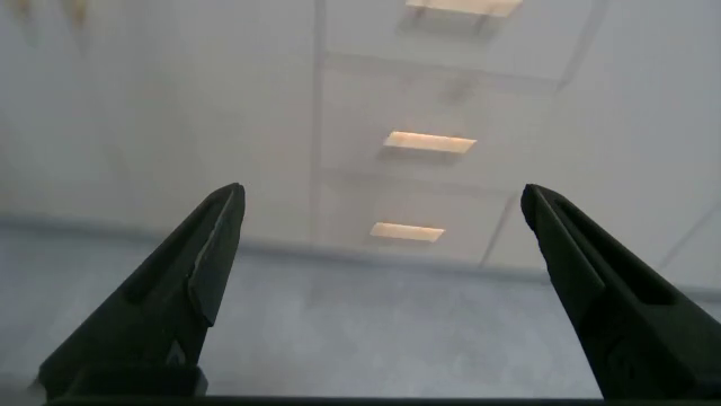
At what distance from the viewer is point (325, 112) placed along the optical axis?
2.197 feet

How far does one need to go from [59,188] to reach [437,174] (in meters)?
0.831

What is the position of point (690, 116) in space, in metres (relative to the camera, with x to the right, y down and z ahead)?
(0.596, -0.155, 0.660)

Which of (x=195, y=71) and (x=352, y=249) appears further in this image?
(x=352, y=249)

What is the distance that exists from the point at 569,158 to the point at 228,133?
0.667 metres

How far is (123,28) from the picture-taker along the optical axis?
22.97 inches

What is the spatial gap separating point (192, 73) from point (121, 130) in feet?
0.689

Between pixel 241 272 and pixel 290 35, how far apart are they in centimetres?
54.0

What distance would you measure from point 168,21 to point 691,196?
1.060m

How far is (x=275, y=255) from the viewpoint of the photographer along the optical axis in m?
0.901

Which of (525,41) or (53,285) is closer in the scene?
(525,41)

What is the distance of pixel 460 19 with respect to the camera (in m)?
0.563

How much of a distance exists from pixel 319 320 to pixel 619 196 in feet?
2.284

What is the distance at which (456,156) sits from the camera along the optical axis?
72.7 cm

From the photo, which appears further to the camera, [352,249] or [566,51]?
[352,249]

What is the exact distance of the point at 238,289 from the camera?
2.744ft

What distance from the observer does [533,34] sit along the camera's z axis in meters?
0.576

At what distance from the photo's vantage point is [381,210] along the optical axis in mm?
828

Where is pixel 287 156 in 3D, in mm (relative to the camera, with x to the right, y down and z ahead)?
(-141, -91, 728)

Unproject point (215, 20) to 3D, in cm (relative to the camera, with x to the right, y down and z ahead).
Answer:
(-22.3, -28.1, 56.8)

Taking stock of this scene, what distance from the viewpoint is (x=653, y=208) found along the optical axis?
2.630 ft
